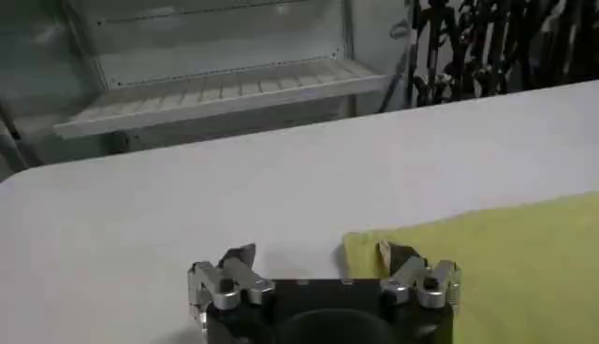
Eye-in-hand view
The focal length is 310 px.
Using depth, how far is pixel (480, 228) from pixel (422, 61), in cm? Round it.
98 cm
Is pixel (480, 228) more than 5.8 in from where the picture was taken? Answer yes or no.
yes
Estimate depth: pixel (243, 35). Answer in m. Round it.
1.10 m
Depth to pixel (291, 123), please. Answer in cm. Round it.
126 cm
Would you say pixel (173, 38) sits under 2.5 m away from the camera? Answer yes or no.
yes
